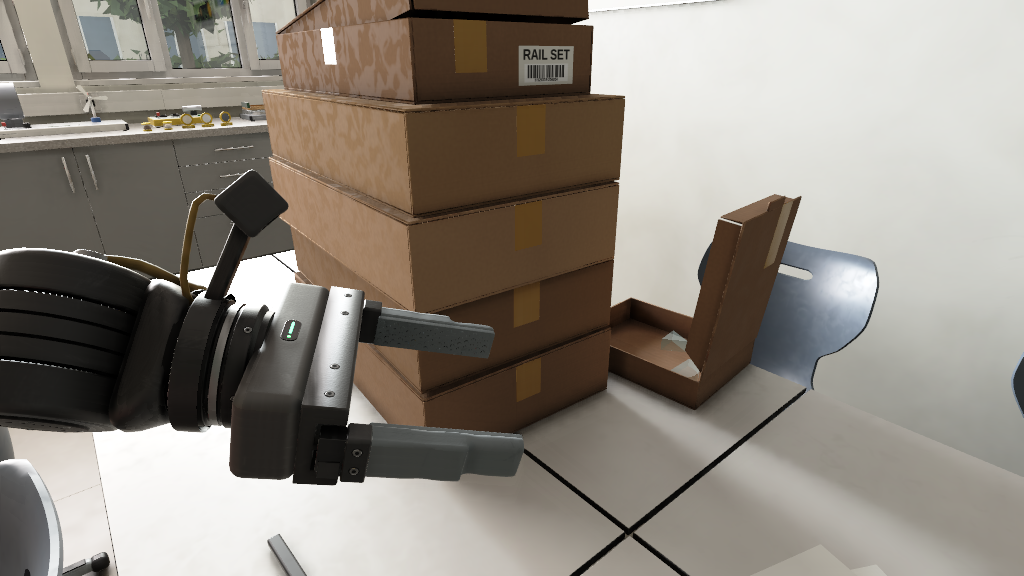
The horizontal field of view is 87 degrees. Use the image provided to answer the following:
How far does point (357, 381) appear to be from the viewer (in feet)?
3.190

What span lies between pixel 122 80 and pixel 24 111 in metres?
0.495

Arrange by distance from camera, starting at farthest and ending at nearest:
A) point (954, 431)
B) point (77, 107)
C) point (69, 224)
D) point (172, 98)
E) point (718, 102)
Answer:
point (172, 98) → point (77, 107) → point (69, 224) → point (718, 102) → point (954, 431)

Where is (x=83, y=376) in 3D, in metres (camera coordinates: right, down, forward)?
(-0.184, 0.038, 0.233)

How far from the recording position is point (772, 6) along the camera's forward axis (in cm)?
165.3

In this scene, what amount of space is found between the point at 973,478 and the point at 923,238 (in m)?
0.980

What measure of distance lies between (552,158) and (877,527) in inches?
24.93

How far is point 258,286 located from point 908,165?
179.3 cm

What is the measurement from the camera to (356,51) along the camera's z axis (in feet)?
2.447

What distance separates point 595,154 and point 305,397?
2.129 feet

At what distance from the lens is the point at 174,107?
3.239 meters

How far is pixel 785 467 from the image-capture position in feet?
2.577

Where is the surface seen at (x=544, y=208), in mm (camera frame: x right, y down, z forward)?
(45, -111, 753)

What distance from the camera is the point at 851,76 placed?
5.053ft

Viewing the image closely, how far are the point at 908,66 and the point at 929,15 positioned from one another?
0.121 m

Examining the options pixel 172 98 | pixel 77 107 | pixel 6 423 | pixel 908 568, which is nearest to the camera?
pixel 6 423

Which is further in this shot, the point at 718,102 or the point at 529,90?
the point at 718,102

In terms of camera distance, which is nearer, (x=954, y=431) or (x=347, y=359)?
(x=347, y=359)

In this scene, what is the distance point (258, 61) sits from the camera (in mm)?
3621

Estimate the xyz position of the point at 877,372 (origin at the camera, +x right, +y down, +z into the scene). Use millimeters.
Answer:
(1138, 263, 1685)

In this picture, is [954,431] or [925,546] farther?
[954,431]

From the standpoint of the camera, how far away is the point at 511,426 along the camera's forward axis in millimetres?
853

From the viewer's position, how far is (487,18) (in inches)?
37.76
